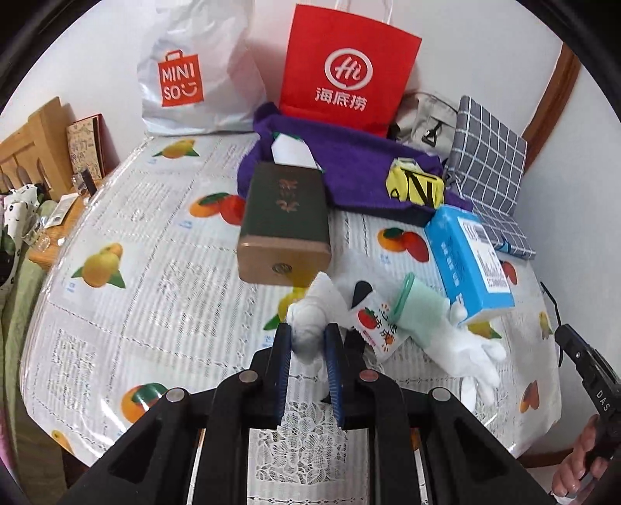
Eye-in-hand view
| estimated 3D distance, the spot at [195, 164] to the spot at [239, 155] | 2.9 inches |
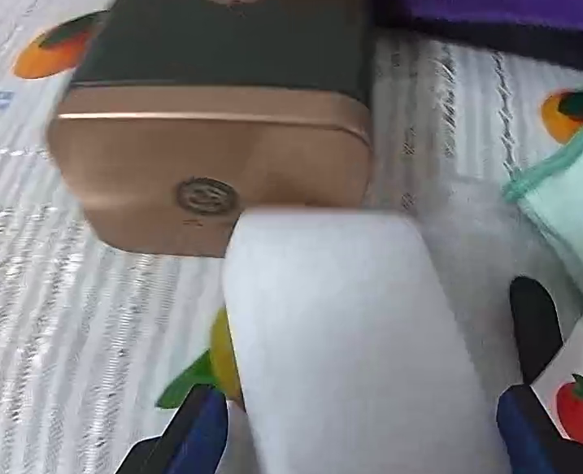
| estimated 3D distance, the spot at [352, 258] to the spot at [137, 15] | 3.4 inches |
